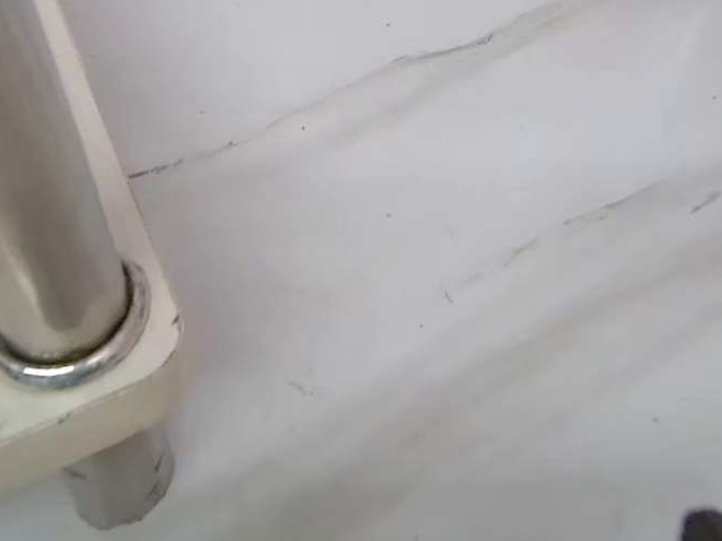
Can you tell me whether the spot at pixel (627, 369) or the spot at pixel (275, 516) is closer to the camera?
The spot at pixel (275, 516)
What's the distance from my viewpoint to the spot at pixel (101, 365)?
13.6cm
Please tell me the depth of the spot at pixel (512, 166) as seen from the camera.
27.0cm
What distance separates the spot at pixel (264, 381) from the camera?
21.2cm
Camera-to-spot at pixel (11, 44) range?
10.0cm
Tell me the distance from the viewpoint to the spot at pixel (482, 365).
22.2cm
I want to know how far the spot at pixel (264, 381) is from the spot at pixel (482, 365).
6.3cm
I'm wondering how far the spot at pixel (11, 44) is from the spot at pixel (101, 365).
5.9cm
